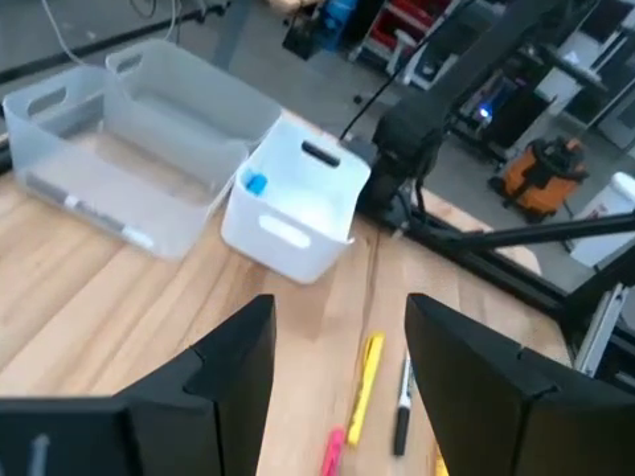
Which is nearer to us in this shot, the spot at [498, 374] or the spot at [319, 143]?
the spot at [498, 374]
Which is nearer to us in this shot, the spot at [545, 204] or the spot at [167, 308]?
the spot at [167, 308]
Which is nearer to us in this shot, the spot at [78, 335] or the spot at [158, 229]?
the spot at [78, 335]
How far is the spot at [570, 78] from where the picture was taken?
3.451 m
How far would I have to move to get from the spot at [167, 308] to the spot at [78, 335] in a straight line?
0.075 m
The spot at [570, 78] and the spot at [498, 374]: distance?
4.133 m
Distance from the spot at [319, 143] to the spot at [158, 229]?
0.265 m
